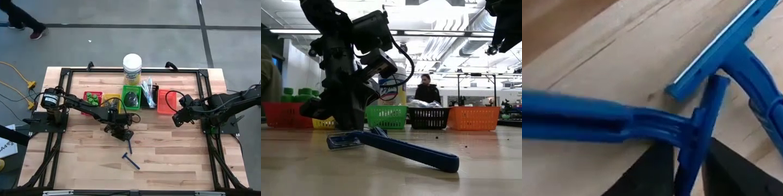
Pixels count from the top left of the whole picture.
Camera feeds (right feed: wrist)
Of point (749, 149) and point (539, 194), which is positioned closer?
point (539, 194)

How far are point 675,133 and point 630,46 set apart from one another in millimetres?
29

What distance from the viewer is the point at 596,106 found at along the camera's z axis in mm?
82

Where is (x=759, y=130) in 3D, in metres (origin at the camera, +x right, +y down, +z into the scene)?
(0.044, 0.013, 0.130)

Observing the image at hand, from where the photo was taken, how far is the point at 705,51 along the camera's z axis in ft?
0.310

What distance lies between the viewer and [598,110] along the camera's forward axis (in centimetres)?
8.2

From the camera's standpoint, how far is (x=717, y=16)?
91 millimetres

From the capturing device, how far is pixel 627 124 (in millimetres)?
89

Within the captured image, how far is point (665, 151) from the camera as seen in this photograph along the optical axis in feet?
0.291

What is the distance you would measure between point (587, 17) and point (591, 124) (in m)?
0.028

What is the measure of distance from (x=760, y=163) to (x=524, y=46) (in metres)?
0.113

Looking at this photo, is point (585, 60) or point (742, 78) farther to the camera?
point (742, 78)

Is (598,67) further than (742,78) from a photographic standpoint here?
No

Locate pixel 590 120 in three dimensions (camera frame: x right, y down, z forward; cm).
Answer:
(-1.6, 0.6, 8.4)

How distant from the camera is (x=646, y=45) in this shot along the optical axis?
8.5 centimetres

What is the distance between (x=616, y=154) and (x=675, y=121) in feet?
0.074

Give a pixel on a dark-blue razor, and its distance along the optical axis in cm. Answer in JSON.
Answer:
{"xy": [529, 115], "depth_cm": 7.6}

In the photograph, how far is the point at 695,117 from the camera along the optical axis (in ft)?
0.308
